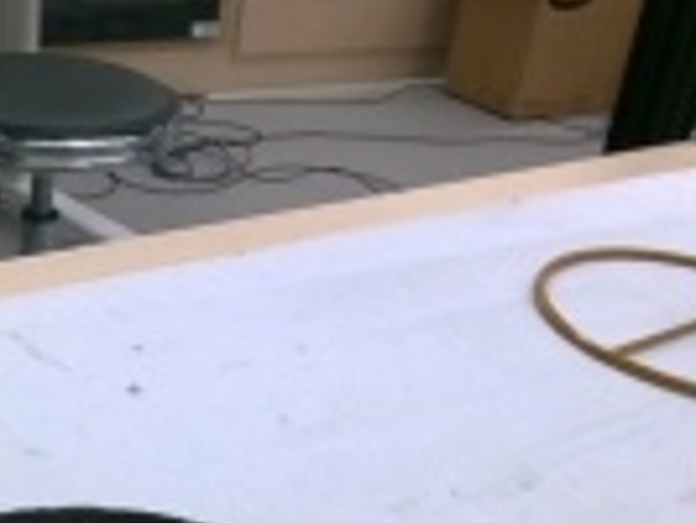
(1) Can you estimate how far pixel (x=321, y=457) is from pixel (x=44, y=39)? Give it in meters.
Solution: They're about 2.544m apart.
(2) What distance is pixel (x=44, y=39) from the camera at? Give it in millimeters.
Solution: 2768mm, roughly.
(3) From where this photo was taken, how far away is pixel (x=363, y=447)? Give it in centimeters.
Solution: Somewhere near 42.3cm.
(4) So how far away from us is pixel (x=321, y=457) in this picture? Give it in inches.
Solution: That's 16.2in.
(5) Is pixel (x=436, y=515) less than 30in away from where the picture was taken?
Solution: yes
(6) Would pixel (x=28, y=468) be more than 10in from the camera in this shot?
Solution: yes
